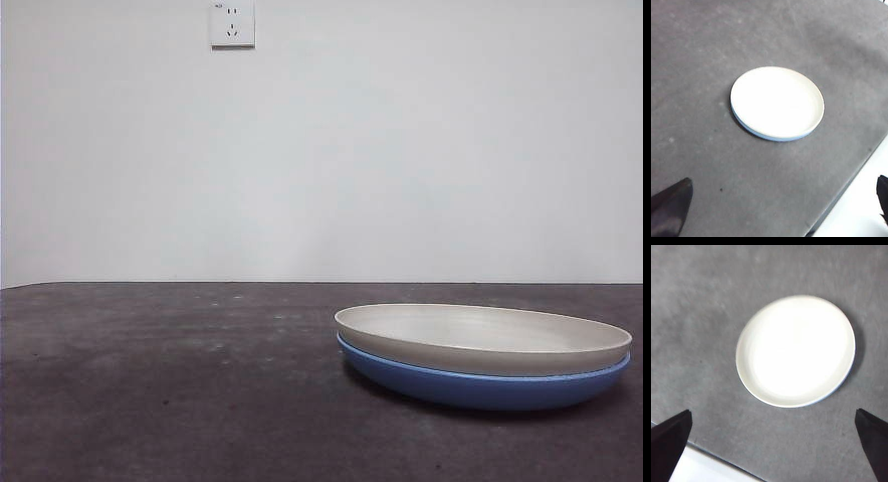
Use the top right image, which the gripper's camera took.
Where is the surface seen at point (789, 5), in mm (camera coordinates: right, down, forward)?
(66, -369, 823)

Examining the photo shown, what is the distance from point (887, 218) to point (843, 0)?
94.4 centimetres

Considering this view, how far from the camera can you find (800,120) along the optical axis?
54.0 cm

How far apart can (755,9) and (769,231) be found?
641mm

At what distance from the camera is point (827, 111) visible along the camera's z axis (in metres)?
0.581

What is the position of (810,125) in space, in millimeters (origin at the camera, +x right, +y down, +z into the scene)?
(88, 15, 529)

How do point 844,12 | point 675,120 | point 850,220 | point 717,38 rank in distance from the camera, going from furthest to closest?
point 844,12 → point 717,38 → point 675,120 → point 850,220

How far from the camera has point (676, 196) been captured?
0.353ft

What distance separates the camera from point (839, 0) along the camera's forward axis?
892mm

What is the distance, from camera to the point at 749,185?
1.465ft

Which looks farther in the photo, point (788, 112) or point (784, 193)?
point (788, 112)

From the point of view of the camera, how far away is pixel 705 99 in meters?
0.546

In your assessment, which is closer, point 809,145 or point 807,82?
point 809,145

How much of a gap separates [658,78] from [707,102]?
4.77 inches

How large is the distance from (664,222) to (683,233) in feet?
1.081

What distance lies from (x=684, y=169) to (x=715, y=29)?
0.413 m

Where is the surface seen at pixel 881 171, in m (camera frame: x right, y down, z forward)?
(0.231, 0.111, 0.501)

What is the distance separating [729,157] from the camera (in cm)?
47.3

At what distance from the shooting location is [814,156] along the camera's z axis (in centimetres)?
50.2

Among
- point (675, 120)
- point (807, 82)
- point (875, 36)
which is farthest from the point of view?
point (875, 36)

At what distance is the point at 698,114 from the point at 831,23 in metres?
0.530

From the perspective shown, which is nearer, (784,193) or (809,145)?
(784,193)

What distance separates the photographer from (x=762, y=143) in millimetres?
501
